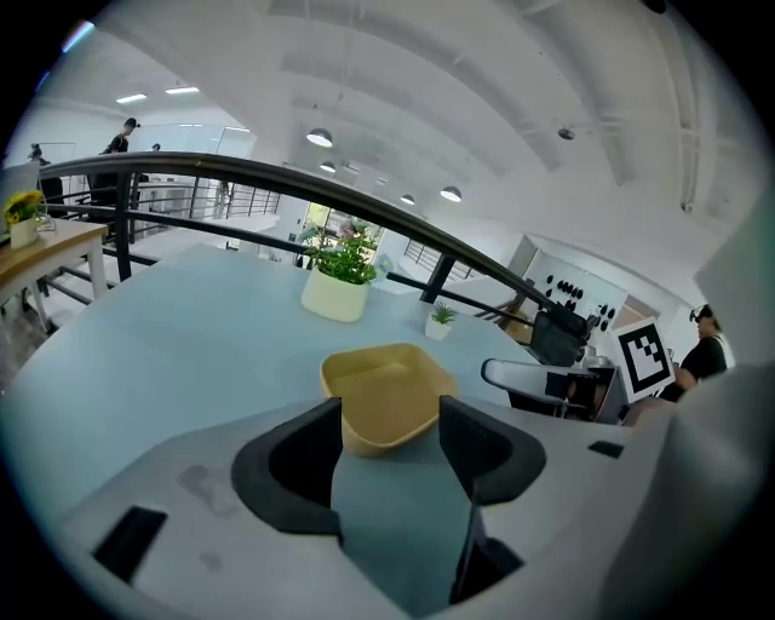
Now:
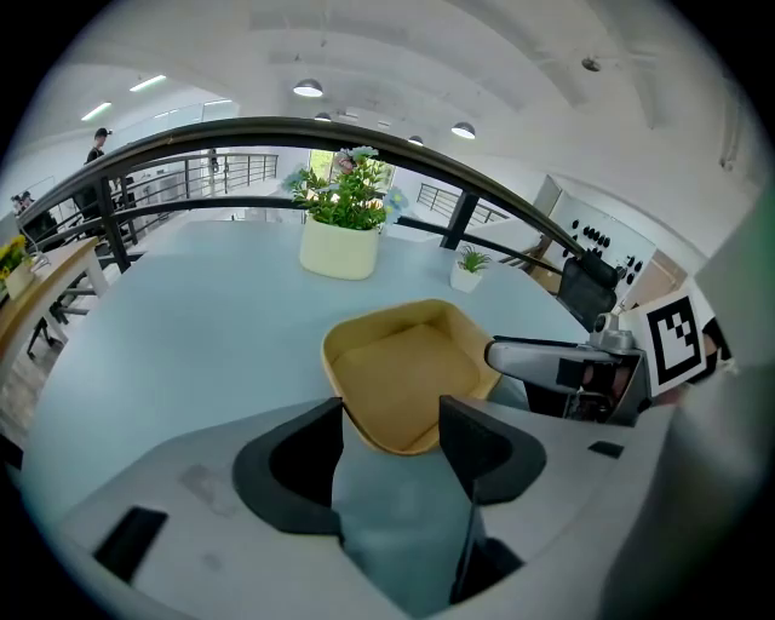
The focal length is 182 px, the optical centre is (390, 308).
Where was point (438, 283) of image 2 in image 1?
[414, 331]
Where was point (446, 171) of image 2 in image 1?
[428, 236]
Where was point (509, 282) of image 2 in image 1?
[477, 333]
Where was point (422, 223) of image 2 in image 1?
[405, 278]
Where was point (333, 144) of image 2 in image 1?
[336, 203]
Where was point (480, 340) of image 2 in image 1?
[446, 380]
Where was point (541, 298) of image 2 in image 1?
[507, 347]
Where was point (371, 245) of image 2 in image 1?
[361, 295]
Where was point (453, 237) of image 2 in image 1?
[432, 292]
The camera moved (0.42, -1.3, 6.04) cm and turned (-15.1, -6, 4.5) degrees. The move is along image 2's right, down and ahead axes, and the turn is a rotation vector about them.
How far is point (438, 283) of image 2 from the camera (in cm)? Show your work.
Match in image 1: (414, 331)
Lens distortion: small
Without the rotation = (414, 331) rotated by (15.1, 6, -4.5) degrees = (434, 280)
Shift in x = 434 - 438 = -4 px, too small to triangulate
Estimated depth ~ 34.7 cm
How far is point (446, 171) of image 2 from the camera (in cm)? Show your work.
Match in image 1: (428, 236)
Lens distortion: too large to triangulate
Estimated depth ~ 46.5 cm
